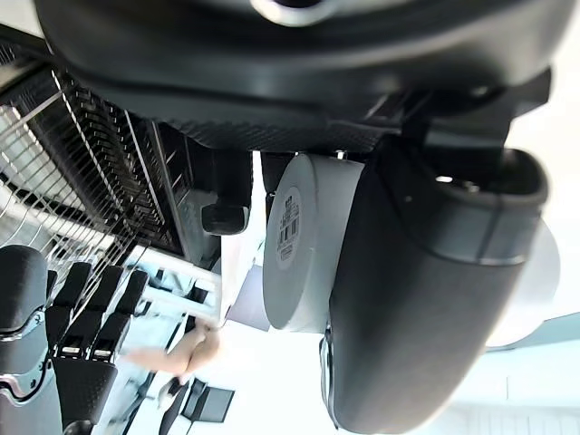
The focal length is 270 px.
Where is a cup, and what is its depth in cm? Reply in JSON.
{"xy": [308, 245], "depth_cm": 7.5}
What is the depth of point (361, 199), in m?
0.06
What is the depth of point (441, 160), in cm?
5.0
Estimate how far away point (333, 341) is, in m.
0.07
